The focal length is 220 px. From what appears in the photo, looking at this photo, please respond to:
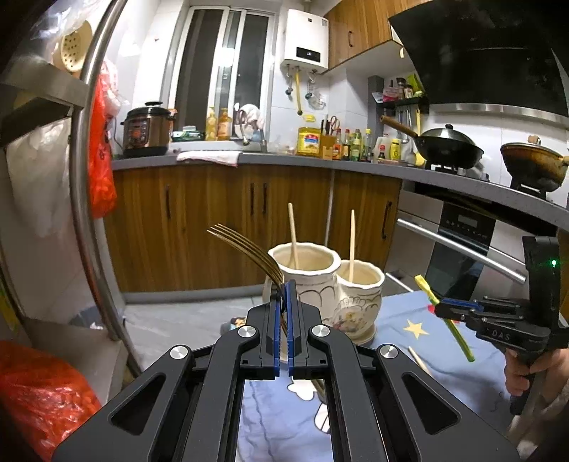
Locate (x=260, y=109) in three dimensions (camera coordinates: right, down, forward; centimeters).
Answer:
(-19.5, -100.5, 154.1)

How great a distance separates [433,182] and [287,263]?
0.559 m

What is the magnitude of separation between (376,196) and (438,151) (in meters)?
0.359

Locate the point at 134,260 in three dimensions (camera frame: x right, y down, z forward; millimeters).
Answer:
(-767, 129, 924)

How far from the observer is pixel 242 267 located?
1.147 m

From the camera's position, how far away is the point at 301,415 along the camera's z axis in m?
0.188

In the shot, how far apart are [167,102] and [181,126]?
0.819ft

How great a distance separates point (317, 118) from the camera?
4.841 feet

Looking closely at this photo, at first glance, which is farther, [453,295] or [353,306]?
[453,295]

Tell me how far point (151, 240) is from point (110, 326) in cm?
74.9

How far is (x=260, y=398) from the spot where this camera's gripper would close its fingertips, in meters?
0.177

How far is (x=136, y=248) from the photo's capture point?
0.909m

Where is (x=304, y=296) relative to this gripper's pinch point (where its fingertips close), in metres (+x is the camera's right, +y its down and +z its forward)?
(0.020, 0.030, 0.093)

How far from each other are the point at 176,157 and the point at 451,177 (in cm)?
103.1

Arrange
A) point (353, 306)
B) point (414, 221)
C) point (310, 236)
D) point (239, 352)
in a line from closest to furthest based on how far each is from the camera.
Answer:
point (239, 352), point (353, 306), point (414, 221), point (310, 236)

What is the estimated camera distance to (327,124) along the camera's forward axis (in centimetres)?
141.6

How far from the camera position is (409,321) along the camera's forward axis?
0.346 m

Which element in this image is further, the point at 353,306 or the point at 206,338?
the point at 206,338

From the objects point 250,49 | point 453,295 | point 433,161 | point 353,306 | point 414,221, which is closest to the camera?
point 353,306

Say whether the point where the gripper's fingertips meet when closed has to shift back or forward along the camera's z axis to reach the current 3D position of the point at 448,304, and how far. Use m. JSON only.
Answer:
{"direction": "forward", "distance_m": 0.056}

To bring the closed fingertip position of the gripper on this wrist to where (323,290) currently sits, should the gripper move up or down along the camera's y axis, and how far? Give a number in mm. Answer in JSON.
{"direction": "down", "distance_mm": 25}

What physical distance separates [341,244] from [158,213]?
923mm

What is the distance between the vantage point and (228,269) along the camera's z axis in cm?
112.5

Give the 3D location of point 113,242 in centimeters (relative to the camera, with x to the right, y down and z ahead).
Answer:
(-86.3, 3.9, 85.2)

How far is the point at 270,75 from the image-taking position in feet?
4.543

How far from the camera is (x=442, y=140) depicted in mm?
646

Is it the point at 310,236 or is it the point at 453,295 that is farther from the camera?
the point at 310,236
